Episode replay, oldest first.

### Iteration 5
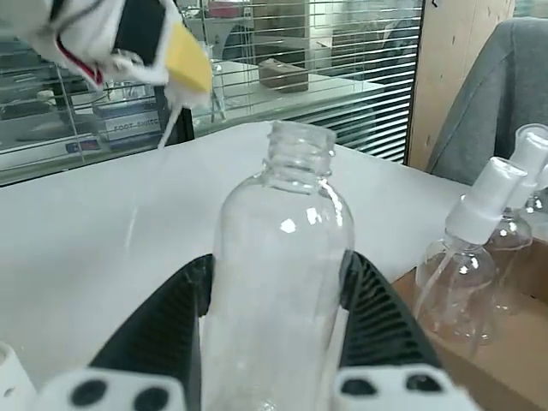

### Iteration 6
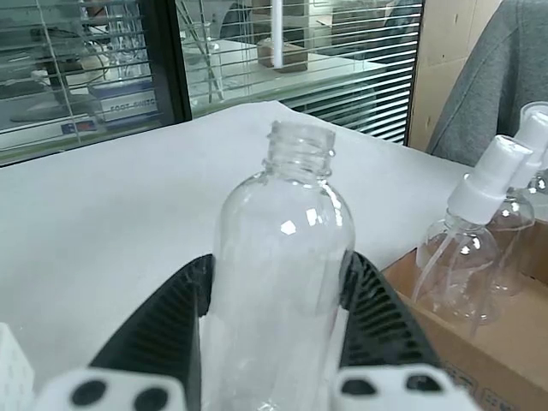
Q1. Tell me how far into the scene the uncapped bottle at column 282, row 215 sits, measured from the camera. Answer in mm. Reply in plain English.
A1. Maybe 122 millimeters.

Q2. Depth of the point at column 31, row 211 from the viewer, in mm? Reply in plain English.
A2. 427 millimeters or so.

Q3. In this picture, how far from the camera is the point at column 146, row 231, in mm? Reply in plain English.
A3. About 390 millimeters from the camera.

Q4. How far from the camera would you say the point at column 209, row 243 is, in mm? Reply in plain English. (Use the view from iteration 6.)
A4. It's about 370 millimeters away.

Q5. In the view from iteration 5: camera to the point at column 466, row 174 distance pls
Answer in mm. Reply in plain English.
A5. 585 millimeters, roughly.

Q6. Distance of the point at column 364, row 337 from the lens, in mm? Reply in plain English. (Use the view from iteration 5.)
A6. Close to 93 millimeters.

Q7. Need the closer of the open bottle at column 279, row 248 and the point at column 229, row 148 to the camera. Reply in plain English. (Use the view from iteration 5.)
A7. I'd say the open bottle at column 279, row 248.

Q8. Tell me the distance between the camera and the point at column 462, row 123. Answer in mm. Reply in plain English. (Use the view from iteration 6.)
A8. Approximately 572 millimeters.

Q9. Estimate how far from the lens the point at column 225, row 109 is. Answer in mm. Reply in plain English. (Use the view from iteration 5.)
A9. Somewhere near 848 millimeters.

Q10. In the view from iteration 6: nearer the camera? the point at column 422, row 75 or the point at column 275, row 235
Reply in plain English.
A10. The point at column 275, row 235 is the nearer one.

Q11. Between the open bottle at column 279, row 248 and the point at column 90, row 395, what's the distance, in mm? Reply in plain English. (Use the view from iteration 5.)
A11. 61 millimeters or so.

